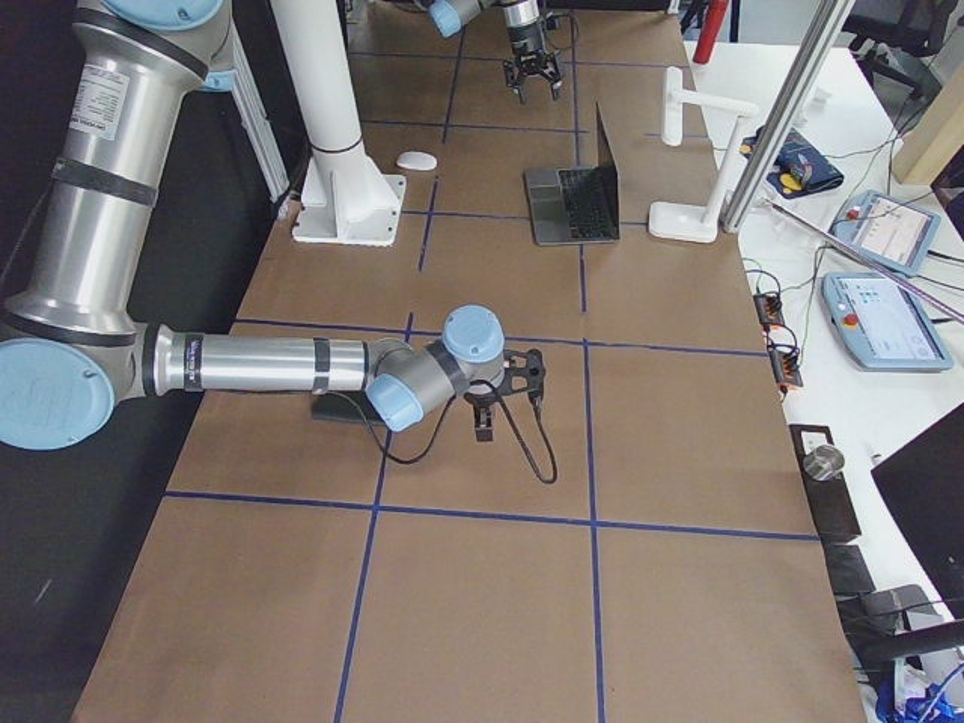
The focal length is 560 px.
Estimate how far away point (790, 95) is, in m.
1.14
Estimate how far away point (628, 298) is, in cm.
130.8
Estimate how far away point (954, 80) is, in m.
1.53
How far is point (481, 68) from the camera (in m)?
1.90
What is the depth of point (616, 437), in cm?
110.4
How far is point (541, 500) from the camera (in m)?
1.03
